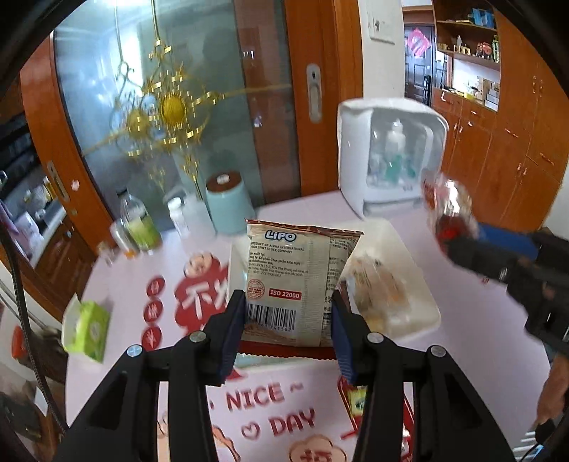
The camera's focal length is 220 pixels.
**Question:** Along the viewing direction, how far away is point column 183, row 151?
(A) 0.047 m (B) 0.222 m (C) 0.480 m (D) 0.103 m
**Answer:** C

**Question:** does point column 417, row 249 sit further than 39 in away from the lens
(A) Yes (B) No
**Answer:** B

